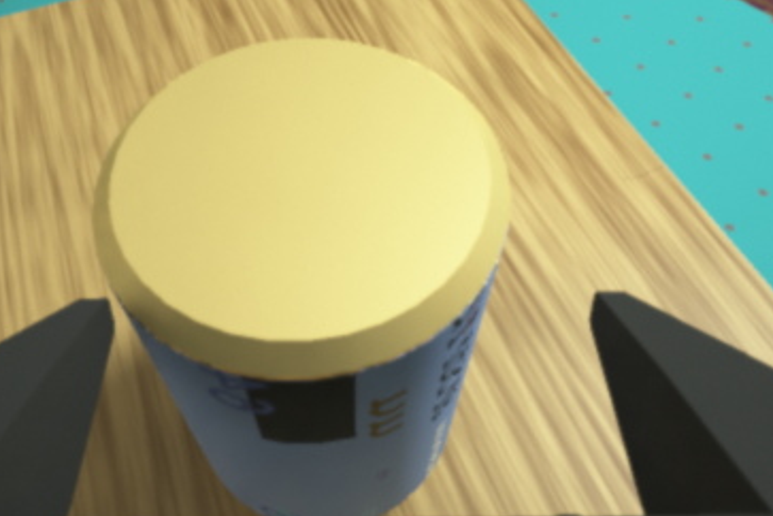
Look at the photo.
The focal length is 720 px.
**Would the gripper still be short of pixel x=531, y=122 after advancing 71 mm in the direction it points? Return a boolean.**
true

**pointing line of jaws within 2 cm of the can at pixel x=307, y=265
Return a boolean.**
true

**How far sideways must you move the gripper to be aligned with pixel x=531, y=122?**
right by 7.1 cm

